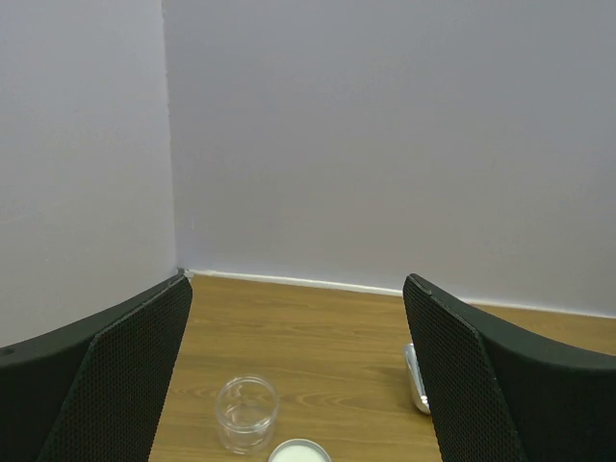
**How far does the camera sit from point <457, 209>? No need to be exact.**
81 centimetres

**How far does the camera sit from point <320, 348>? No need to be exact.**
69 centimetres

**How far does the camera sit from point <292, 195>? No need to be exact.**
81 centimetres

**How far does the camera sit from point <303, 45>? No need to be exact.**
68 centimetres

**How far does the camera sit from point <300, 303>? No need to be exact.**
81 centimetres

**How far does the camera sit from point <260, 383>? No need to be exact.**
59 centimetres

